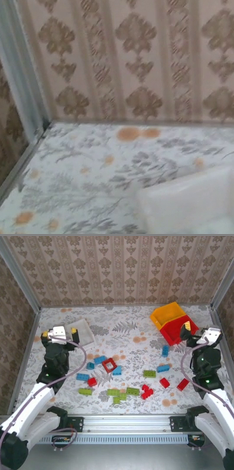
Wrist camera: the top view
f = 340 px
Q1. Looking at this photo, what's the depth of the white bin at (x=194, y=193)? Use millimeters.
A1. The range from the camera to the white bin at (x=194, y=193) is 393 mm.

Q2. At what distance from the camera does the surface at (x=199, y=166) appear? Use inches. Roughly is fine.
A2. The distance between the lens and the surface at (x=199, y=166) is 20 in.

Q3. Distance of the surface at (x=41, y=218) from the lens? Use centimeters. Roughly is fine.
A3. The z-distance from the camera to the surface at (x=41, y=218) is 47 cm.

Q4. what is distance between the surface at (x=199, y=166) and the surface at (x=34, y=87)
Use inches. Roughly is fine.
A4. The surface at (x=199, y=166) and the surface at (x=34, y=87) sit about 13 in from each other.

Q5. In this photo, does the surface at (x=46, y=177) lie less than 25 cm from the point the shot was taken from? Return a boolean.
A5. false

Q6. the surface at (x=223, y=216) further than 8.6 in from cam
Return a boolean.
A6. true

